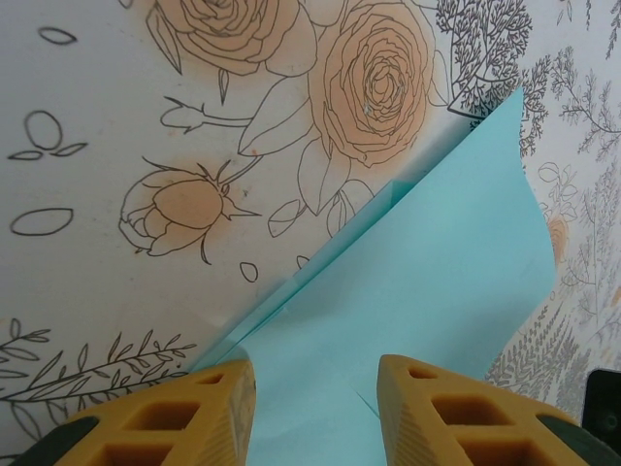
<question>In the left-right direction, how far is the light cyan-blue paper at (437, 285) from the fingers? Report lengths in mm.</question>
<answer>Right: 42 mm</answer>
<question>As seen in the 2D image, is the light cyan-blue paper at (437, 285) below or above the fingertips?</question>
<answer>Above</answer>
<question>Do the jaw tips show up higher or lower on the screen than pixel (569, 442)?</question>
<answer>Higher</answer>
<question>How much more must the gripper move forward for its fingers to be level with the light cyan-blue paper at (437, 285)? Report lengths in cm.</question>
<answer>Around 4.1 cm</answer>
